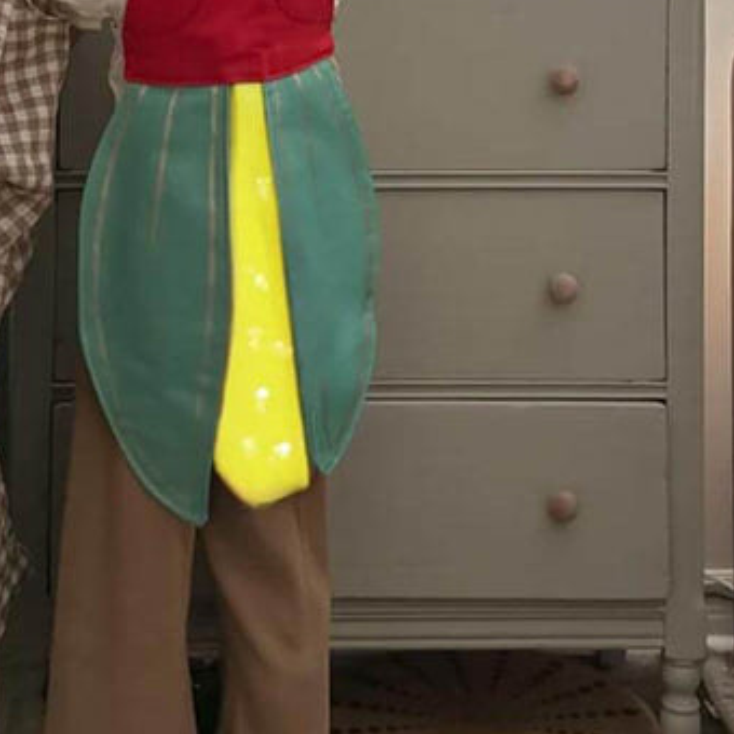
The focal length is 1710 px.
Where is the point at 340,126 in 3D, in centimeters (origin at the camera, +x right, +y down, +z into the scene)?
(-3, -23, 164)

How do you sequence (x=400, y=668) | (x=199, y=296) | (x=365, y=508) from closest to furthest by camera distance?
1. (x=199, y=296)
2. (x=365, y=508)
3. (x=400, y=668)

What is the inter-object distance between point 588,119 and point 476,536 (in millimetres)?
471

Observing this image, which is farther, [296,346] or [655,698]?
[655,698]

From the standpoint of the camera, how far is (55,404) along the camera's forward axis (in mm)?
1861

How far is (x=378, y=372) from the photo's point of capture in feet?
6.12

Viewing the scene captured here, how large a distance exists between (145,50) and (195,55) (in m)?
0.05

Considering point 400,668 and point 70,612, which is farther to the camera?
point 400,668

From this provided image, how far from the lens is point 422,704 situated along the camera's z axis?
219 cm

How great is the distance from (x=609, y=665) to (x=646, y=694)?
104mm

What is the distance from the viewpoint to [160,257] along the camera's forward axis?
1.60 m

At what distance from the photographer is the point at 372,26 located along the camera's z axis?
1.82 meters

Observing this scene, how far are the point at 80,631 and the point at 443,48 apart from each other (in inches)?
28.1

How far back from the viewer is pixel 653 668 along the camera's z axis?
2.44m

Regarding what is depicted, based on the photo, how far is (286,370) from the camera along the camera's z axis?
1.63m

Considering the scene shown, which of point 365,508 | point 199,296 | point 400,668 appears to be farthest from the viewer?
point 400,668

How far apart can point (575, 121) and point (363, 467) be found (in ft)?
1.45

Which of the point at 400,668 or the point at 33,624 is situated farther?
the point at 400,668

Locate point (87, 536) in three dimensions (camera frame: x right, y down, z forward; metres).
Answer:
(-0.27, 0.16, 1.67)

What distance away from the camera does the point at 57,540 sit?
1.88 m

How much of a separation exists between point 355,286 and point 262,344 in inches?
4.6

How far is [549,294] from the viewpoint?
1.86 metres

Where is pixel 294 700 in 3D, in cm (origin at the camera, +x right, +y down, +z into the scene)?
(-7, 32, 168)
